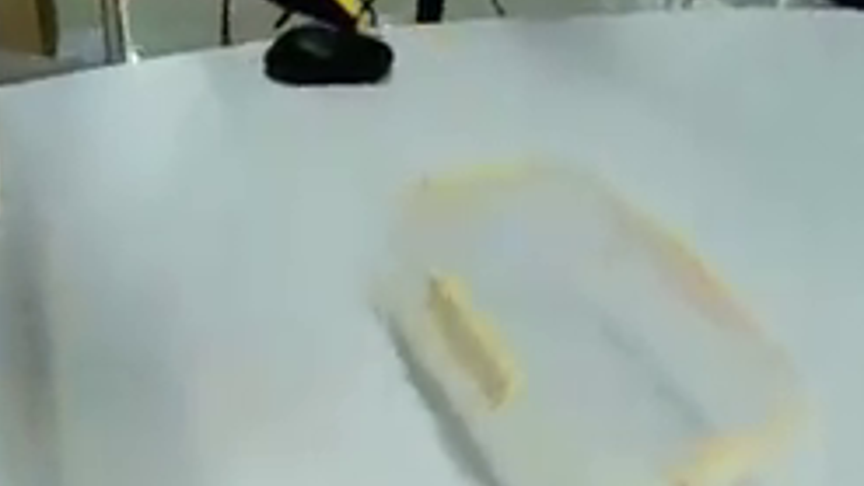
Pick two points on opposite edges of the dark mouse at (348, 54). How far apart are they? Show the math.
Physical size ≈ 10.0 cm
Endpoints: (267, 54), (393, 54)
Size in pixels = 393 - 267 = 126 px
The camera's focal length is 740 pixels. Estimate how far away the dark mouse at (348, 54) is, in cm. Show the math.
Distance = focal length × physical size / size in pixels = 740 × 10.0 / 126 = 58.7 cm
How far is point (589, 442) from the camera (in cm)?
30.7
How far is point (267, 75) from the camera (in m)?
0.57
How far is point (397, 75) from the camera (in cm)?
58.8
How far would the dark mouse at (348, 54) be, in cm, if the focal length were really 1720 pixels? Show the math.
Distance = focal length × physical size / size in pixels = 1720 × 10.0 / 126 = 136.5 cm
